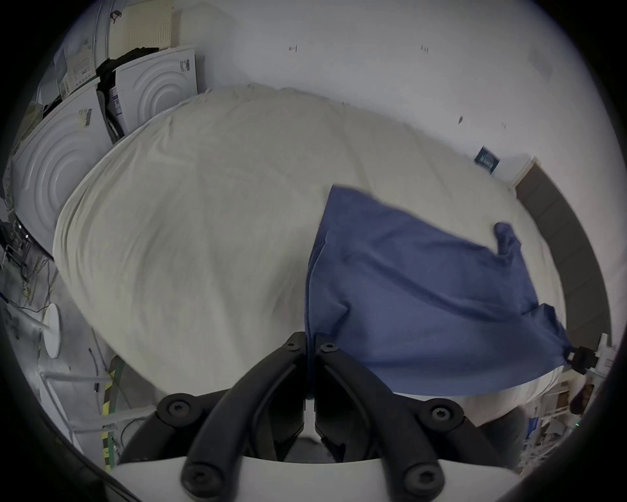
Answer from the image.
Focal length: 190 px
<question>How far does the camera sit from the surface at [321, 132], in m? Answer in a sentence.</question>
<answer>The z-distance from the camera to the surface at [321, 132] is 0.425 meters.</answer>
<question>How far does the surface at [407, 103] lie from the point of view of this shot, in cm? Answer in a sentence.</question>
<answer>From where the picture was taken, the surface at [407, 103] is about 69.9 centimeters away.</answer>
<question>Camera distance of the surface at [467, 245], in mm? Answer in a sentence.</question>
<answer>The surface at [467, 245] appears at a camera distance of 282 millimeters.</answer>
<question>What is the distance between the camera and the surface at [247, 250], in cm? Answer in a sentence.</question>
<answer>Looking through the camera, the surface at [247, 250] is about 22.4 centimeters away.</answer>
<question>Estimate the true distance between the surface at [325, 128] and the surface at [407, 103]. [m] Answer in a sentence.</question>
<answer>A straight line from the surface at [325, 128] to the surface at [407, 103] would be 0.695 meters long.</answer>
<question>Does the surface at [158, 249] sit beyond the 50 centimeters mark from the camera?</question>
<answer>No.</answer>
